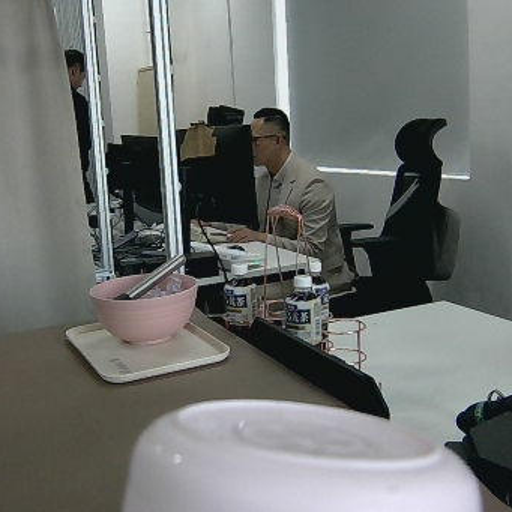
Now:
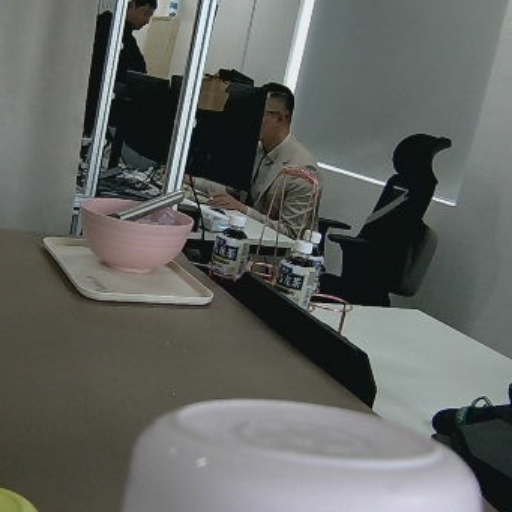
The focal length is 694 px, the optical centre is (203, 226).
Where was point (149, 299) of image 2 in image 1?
[169, 369]
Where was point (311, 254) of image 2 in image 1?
[313, 285]
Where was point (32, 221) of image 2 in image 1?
[61, 307]
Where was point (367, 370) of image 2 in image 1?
[376, 393]
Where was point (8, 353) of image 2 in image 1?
[44, 461]
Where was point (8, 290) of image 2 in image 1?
[38, 395]
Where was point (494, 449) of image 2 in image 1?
[502, 445]
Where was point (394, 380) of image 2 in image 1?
[421, 384]
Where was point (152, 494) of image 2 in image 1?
on the gripper
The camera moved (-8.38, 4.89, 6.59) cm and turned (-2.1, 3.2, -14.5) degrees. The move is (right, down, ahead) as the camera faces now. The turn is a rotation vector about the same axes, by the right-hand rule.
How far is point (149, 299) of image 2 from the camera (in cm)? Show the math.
In image 1: (169, 369)
Lens distortion: small
With the camera's turn undone = (169, 369) rotated by (2.1, -3.2, 14.5) degrees = (99, 326)
Parallax in x = 99 - 149 = -50 px
Pixels from centre = 99 - 203 = -104 px
Depth = (focal length * move right - pixels from centre * move ahead) / parallax = (694 * (-8.38) - (-104) * 6.59) / (-50) = (-5815.72 - (-685.36)) / (-50) = -5130.36 / (-50) = 102.6 cm
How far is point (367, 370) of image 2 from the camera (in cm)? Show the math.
In image 1: (376, 393)
Lens distortion: small
With the camera's turn undone = (376, 393) rotated by (2.1, -3.2, 14.5) degrees = (291, 397)
Parallax in x = 291 - 367 = -76 px
Pixels from centre = 291 - 203 = 88 px
Depth = (focal length * move right - pixels from centre * move ahead) / parallax = (694 * (-8.38) - 88 * 6.59) / (-76) = (-5815.72 - 579.92) / (-76) = -6395.64 / (-76) = 84.2 cm
